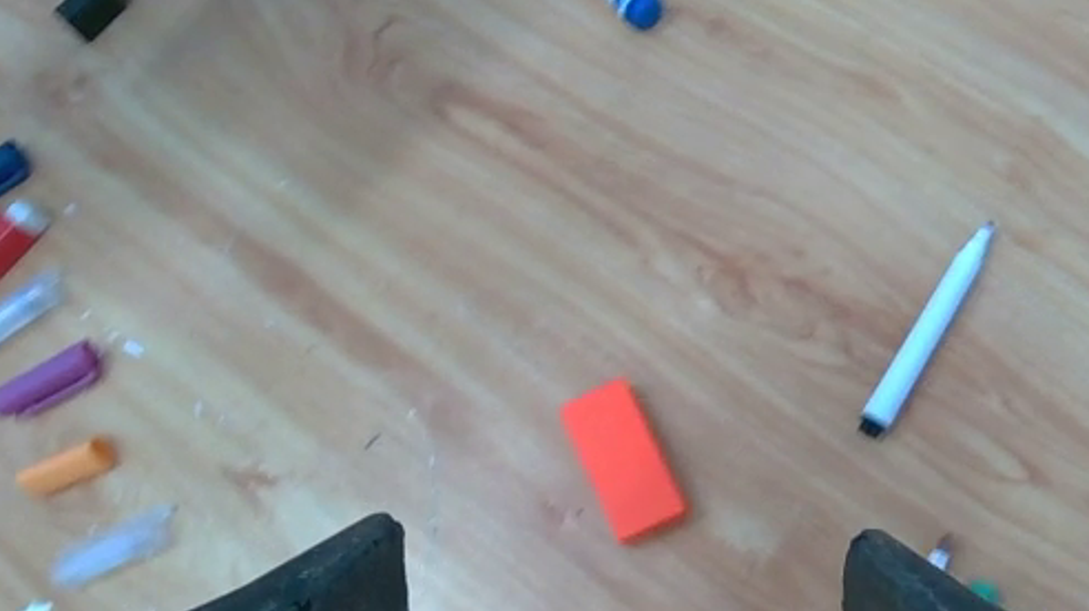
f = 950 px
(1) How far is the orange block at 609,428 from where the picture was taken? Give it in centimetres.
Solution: About 31.3 cm
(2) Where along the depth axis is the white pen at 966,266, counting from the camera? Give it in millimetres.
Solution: About 317 mm
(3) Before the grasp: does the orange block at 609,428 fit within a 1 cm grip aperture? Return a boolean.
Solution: False
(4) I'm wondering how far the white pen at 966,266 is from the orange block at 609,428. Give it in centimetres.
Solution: About 13.1 cm
